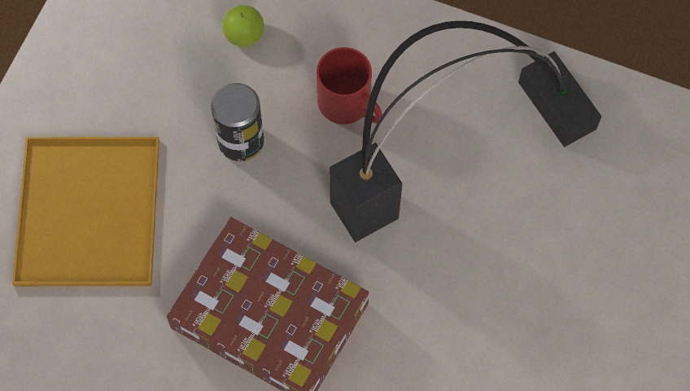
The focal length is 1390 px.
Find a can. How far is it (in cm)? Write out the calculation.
Pixel: (238, 121)
Edges: (214, 124), (261, 119)
Size in pixels = √((261 − 214)² + (124 − 119)²) = 47 px
Physical size ≈ 6.4 cm
Depth = focal length × physical size / size in pixels = 1390 × 6.4 / 47 = 189.3 cm
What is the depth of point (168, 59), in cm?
202.9
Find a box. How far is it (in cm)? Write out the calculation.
Pixel: (268, 309)
Edges: (197, 269), (340, 349)
Size in pixels = √((340 − 197)² + (349 − 269)²) = 164 px
Physical size ≈ 21.8 cm
Depth = focal length × physical size / size in pixels = 1390 × 21.8 / 164 = 184.8 cm
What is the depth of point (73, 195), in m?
1.94
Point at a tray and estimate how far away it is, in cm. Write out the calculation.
Pixel: (87, 212)
Edges: (19, 208), (155, 215)
Size in pixels = √((155 − 19)² + (215 − 208)²) = 136 px
Physical size ≈ 19.0 cm
Depth = focal length × physical size / size in pixels = 1390 × 19.0 / 136 = 194.2 cm
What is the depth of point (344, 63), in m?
1.98
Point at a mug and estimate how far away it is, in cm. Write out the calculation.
Pixel: (345, 80)
Edges: (344, 47), (344, 124)
Size in pixels = 124 − 47 = 77 px
Physical size ≈ 11.1 cm
Depth = focal length × physical size / size in pixels = 1390 × 11.1 / 77 = 200.4 cm
